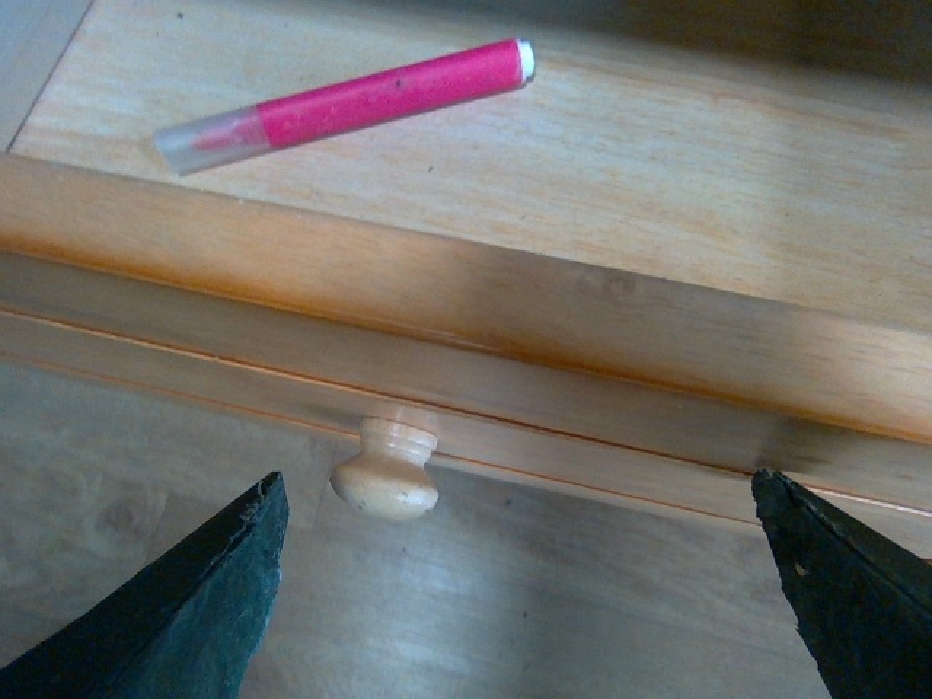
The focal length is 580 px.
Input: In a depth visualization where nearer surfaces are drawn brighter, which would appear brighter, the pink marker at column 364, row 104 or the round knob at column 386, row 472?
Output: The round knob
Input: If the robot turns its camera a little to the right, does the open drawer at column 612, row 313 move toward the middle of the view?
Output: Yes
